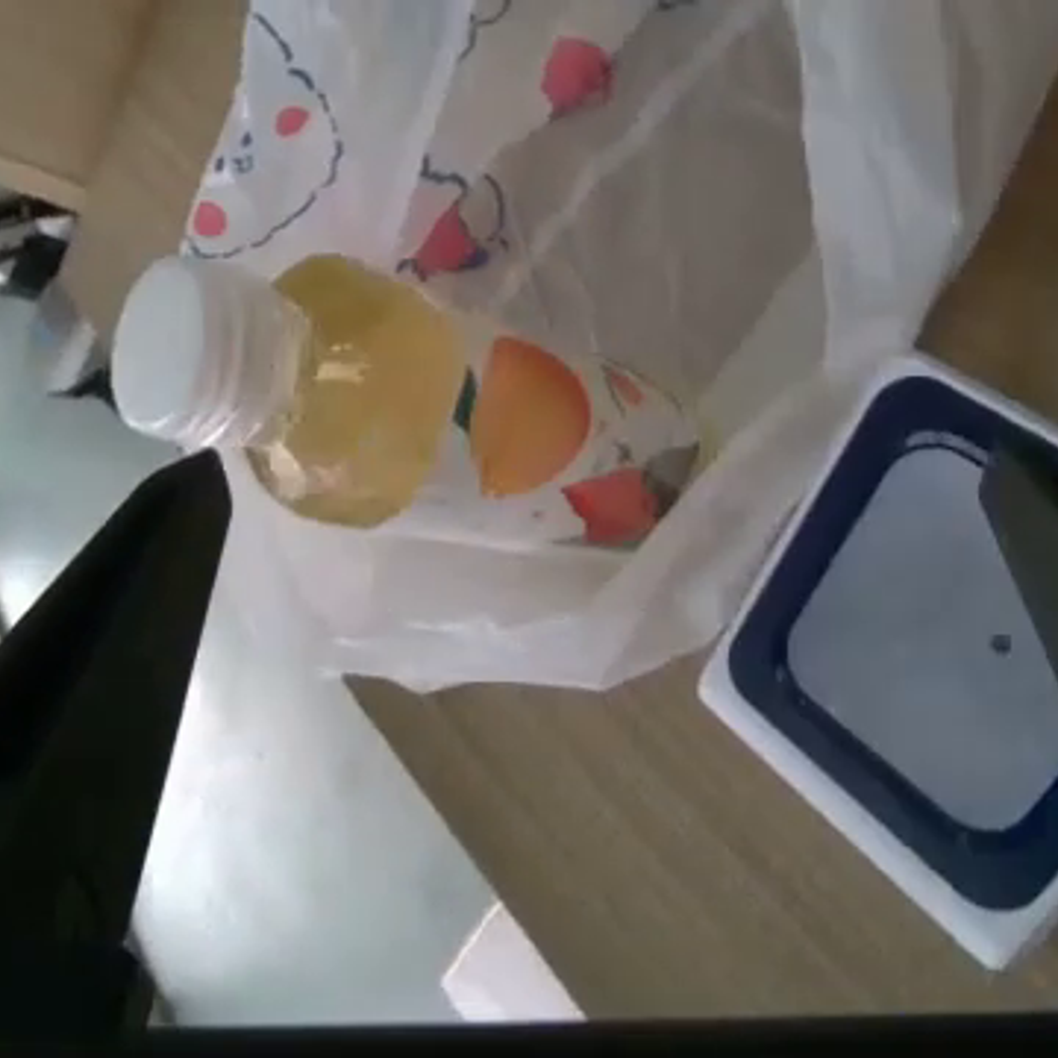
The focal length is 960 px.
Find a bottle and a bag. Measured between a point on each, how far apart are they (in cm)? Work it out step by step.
Bottle: pixel (415, 424), depth ~ 21.5 cm
Bag: pixel (668, 177), depth ~ 31.4 cm
Difference across the image ~ 11.6 cm
Depth difference = 31.4 - 21.5 = 9.9 cm
Distance = sqrt(difference across the image**2 + depth difference**2) = sqrt(11.6**2 + 9.9**2) = 15.3 cm
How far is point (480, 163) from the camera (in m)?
0.33
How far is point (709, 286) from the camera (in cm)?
30.6
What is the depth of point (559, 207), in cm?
32.8
